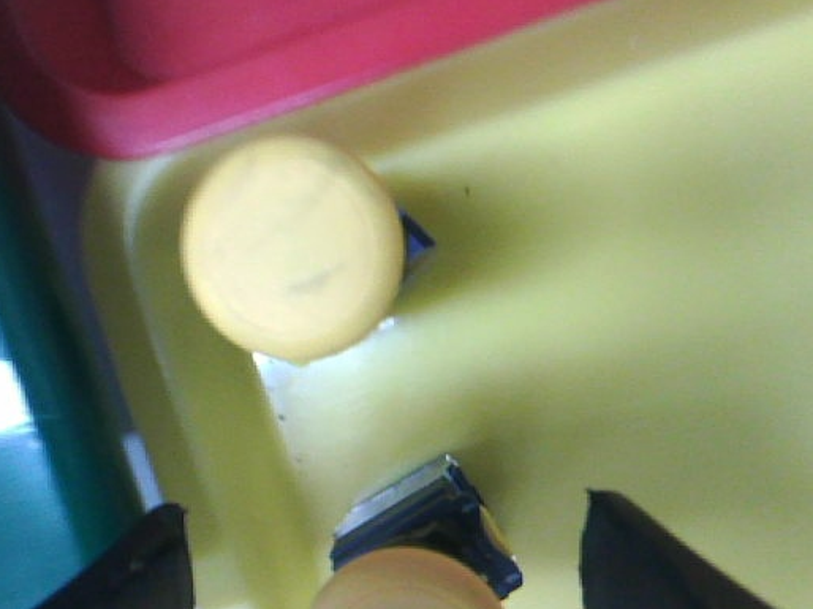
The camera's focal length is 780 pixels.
What does the yellow button seen at (293,233) measure across (m)?
Answer:
~0.038 m
Compute the depth of the yellow button seen at (293,233) in camera coordinates. Report lengths in m.
Answer:
~0.131 m
How far would I have to move to get from the yellow button seen at (293,233) to the red plastic tray seen at (121,70) in a straight line (m)?
Answer:
~0.101 m
